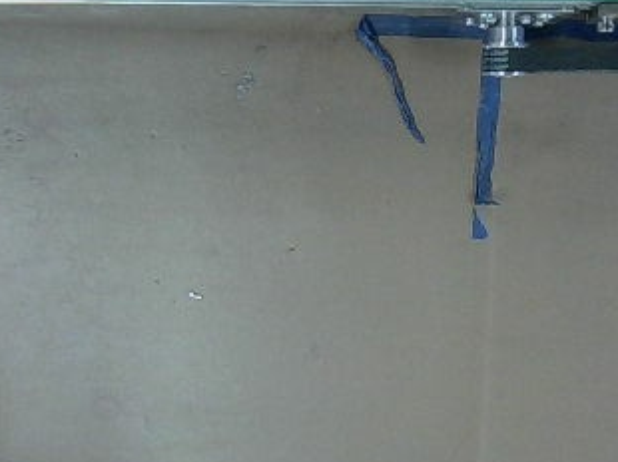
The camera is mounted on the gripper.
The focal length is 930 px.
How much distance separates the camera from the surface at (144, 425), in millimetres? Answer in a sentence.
The estimated depth of the surface at (144, 425) from the camera is 479 millimetres.

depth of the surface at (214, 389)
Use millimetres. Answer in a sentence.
Relative to the camera, the surface at (214, 389) sits at a depth of 474 millimetres.

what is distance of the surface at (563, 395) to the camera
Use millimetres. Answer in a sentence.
In this image, the depth of the surface at (563, 395) is roughly 459 millimetres.

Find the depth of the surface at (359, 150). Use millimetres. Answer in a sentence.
The surface at (359, 150) lies at roughly 454 millimetres from the camera.

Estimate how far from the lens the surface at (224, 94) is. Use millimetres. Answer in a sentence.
The scene depth at the surface at (224, 94) is 456 millimetres.

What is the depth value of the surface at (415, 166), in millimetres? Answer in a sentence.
The camera is separated from the surface at (415, 166) by 453 millimetres.

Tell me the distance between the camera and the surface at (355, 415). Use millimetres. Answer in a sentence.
The surface at (355, 415) is at a depth of 469 millimetres.

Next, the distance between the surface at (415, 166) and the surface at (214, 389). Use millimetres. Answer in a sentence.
A string stretched from the surface at (415, 166) to the surface at (214, 389) would measure 151 millimetres.

